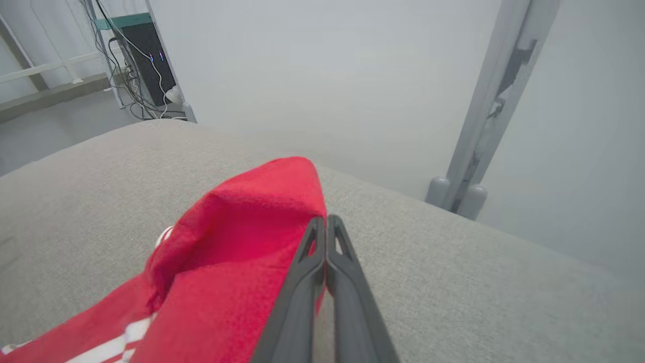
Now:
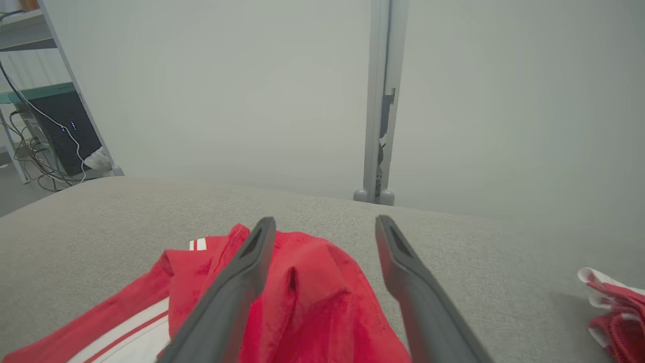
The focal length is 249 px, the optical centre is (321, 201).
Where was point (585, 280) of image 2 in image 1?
out of view
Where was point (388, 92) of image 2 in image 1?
[523, 44]
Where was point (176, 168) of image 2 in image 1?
[238, 114]
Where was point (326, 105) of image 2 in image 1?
[421, 55]
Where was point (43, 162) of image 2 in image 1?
[134, 90]
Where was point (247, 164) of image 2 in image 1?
[309, 121]
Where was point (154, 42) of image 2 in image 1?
out of view
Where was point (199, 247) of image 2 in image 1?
hidden
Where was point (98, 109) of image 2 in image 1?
[170, 41]
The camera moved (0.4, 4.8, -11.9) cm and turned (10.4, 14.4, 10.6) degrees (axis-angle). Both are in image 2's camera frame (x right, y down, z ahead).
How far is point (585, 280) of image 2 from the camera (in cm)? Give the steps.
In image 1: out of view, so can't triangulate
Estimated depth ≈ 20.4 cm
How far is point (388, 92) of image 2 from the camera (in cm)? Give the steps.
In image 1: (523, 44)
Lens distortion: too large to triangulate
Estimated depth ≈ 57.3 cm
